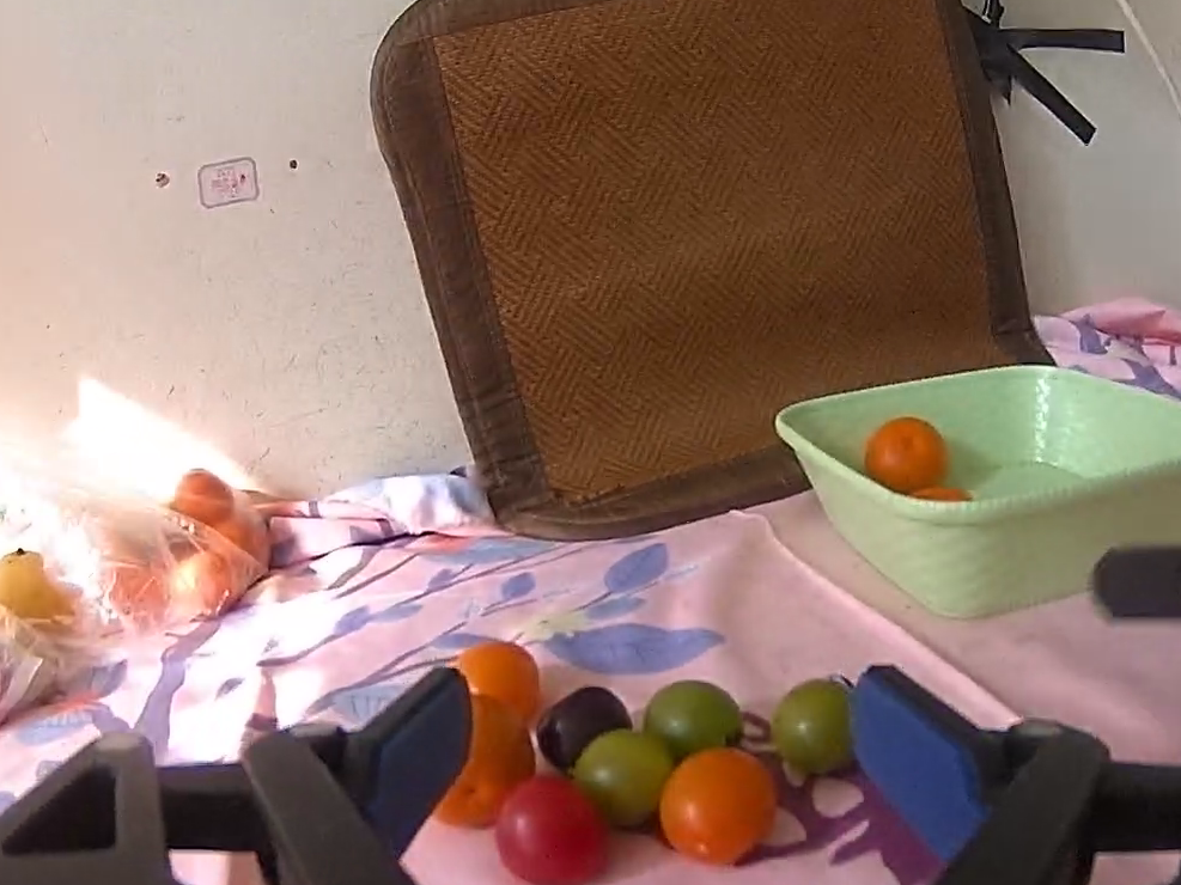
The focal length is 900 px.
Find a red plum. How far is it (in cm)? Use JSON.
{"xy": [551, 828], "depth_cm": 21.6}
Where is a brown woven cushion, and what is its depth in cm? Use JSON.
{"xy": [713, 202], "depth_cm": 51.3}
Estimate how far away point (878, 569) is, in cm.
36.6
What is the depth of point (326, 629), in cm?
38.3
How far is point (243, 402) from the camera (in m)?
0.475
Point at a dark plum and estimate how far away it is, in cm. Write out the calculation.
Pixel: (586, 725)
Edge pixels: (540, 752), (616, 697)
Apparent size = √((616 - 540)² + (752 - 697)²) = 94 px
Physical size ≈ 2.9 cm
Distance = focal length × physical size / apparent size = 900 × 2.9 / 94 = 27.8 cm
